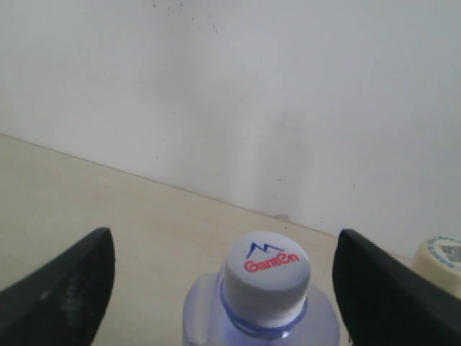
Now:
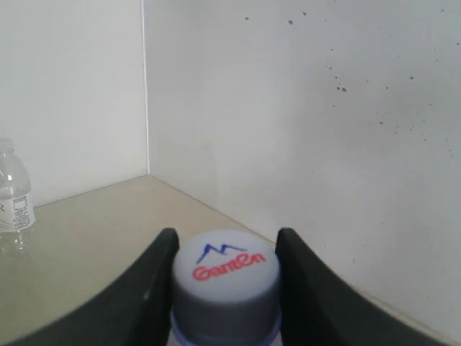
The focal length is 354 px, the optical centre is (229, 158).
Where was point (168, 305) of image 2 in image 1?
on the gripper
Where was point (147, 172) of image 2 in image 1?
out of view
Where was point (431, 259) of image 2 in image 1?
[219, 139]
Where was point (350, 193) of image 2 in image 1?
[144, 88]
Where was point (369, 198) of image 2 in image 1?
[161, 90]
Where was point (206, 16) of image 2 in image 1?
out of view
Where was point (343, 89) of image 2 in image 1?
out of view
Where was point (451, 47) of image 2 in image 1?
out of view
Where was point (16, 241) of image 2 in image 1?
out of view
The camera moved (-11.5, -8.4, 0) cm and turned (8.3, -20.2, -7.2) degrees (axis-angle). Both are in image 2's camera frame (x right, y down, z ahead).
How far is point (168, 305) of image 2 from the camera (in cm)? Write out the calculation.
In image 1: it moves with the camera, so can't triangulate
Depth ≈ 10.1 cm
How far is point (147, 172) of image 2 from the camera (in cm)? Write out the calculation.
In image 1: out of view, so can't triangulate
Depth ≈ 98.9 cm
